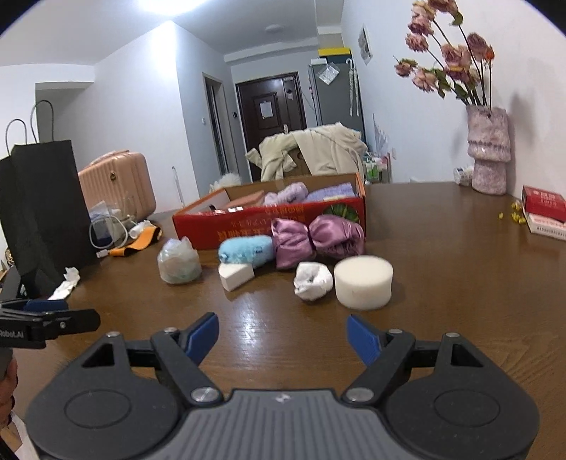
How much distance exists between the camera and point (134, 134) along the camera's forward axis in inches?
102.43

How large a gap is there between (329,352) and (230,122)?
15.025ft

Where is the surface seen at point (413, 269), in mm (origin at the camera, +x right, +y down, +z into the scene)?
(159, 17, 298)

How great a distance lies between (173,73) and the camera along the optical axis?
2.258m

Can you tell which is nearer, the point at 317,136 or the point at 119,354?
the point at 119,354

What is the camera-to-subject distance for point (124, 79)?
227.4 cm

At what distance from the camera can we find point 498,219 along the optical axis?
0.391 meters

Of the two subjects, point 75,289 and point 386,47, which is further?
point 386,47

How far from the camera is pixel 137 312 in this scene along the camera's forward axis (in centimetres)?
30.0

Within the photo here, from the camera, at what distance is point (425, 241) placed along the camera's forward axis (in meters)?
0.358

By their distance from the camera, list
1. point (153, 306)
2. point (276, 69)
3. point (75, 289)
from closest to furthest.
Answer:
point (153, 306) < point (75, 289) < point (276, 69)

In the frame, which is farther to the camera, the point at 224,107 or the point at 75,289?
the point at 224,107

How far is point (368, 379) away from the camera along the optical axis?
6.3 centimetres

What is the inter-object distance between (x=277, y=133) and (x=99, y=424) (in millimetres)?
5006

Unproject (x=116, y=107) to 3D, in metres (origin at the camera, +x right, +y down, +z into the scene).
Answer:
(-2.140, -1.882, 2.446)

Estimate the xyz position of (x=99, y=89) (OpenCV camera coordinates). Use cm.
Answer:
(-247.9, -222.1, 232.5)

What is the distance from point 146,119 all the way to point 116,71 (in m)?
0.958

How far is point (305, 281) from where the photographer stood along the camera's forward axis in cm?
30.3

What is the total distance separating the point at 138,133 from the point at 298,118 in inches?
112.24

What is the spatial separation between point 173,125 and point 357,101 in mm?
2135

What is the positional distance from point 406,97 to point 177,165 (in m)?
2.486

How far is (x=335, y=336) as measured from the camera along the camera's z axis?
0.223m

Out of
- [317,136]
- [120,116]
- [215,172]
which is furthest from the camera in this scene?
[215,172]
